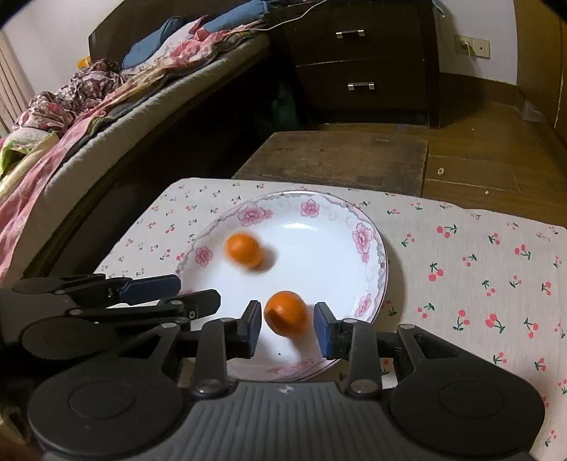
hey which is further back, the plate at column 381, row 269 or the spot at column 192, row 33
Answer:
The spot at column 192, row 33.
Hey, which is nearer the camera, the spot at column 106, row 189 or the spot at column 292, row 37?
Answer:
The spot at column 106, row 189.
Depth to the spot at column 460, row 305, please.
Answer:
170 millimeters.
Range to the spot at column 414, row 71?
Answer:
642 millimeters.
